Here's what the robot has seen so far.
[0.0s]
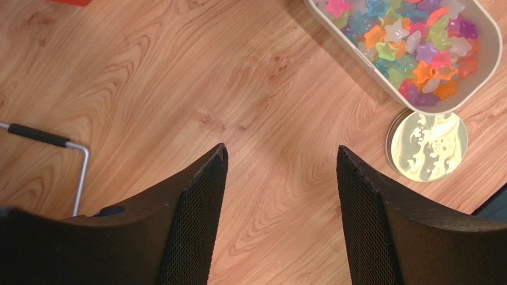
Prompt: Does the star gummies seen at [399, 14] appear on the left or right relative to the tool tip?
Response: right

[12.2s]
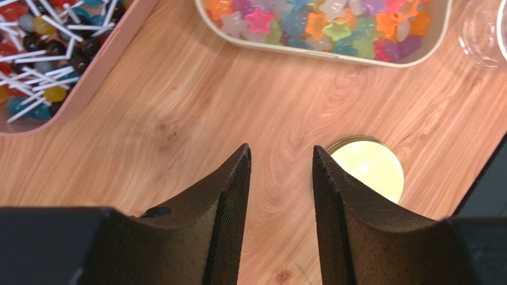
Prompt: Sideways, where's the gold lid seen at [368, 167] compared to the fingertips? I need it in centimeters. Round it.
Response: right: 8

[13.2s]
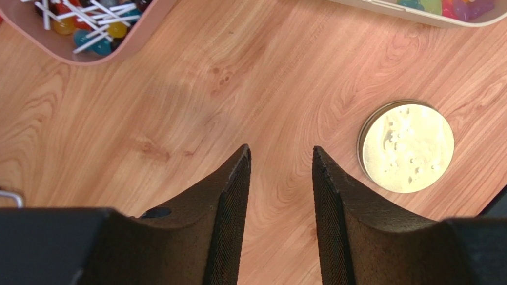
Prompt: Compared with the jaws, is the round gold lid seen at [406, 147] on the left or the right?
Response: right

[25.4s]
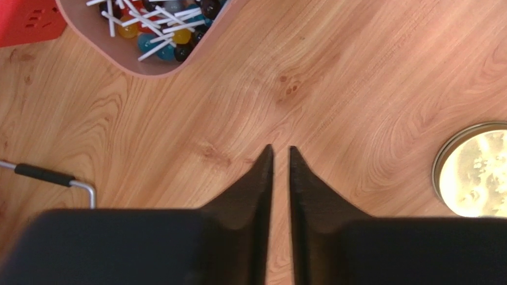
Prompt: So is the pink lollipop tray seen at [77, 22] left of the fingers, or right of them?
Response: left

